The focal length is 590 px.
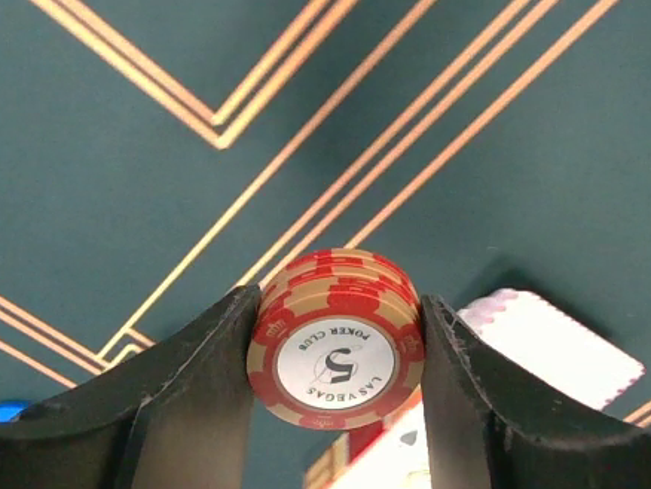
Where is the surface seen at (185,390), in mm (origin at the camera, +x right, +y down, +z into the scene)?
(-21, 22, 89)

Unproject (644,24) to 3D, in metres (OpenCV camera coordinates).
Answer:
(0.098, -0.068, 0.172)

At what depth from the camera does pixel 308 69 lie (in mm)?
181

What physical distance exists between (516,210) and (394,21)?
7.8cm

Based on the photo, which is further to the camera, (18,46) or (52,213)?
(52,213)

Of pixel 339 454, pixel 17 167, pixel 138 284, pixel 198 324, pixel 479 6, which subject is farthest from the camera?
pixel 339 454

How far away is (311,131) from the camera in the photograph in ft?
0.626

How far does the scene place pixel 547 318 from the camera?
0.201 m

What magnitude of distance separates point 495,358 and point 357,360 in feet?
0.123

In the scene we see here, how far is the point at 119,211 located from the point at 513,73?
0.457 ft

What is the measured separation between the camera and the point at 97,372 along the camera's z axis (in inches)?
9.47

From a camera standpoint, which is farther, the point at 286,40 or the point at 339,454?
the point at 339,454

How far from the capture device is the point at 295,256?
0.213m

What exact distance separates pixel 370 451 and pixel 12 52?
0.187 metres

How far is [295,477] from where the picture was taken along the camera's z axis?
26.9 cm

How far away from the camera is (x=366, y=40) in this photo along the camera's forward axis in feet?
0.580

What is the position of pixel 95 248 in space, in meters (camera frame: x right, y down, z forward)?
(-0.082, 0.002, 0.213)

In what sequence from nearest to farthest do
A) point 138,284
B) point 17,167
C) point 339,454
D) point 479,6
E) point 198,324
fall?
point 198,324 → point 479,6 → point 17,167 → point 138,284 → point 339,454

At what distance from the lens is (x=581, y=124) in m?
0.187

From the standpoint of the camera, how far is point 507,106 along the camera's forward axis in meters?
0.185

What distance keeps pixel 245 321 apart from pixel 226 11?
0.097 m

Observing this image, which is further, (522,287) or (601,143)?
(522,287)

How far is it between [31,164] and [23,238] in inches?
1.17
